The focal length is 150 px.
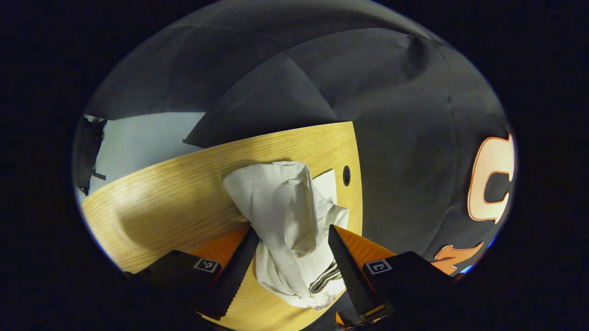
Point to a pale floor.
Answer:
(138, 138)

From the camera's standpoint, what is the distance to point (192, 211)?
0.304 ft

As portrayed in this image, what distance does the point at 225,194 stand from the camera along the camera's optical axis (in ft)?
0.39

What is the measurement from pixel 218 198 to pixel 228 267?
67 millimetres

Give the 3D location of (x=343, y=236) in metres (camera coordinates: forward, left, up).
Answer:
(0.114, -0.044, -0.070)

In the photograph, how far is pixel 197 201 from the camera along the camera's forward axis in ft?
0.32

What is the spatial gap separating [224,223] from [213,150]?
0.07 m

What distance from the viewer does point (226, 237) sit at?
4.22 inches

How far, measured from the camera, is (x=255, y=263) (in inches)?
4.97

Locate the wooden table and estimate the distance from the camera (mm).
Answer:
[175,197], 83 mm

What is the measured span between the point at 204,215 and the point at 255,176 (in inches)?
2.37

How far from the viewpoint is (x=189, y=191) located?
9.3cm

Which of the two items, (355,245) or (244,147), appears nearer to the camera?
(355,245)

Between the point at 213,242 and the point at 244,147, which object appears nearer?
the point at 213,242

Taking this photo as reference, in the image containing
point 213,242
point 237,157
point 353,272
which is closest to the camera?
point 353,272

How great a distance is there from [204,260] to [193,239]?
1.36 inches

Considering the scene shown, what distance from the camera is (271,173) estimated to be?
0.14 m

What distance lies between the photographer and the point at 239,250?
9.1cm

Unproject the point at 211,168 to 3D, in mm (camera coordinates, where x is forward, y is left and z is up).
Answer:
(110, 70, 1)
